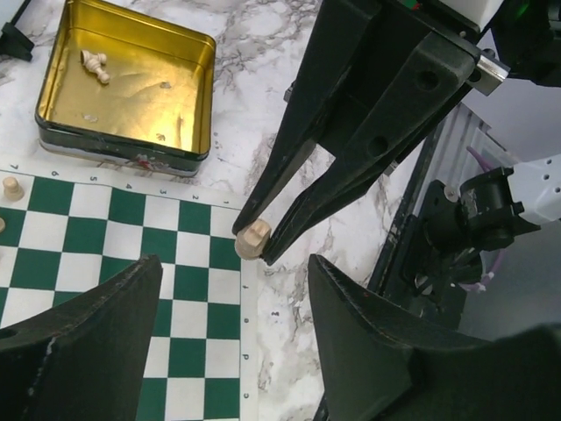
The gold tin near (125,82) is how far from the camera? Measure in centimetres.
43.9 centimetres
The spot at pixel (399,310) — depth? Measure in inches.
3.7 inches
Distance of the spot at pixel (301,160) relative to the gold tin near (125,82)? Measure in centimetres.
33.2 centimetres
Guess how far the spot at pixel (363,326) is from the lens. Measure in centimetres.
8.0 centimetres
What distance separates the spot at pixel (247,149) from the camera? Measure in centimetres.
49.1 centimetres
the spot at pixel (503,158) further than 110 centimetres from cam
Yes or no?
No
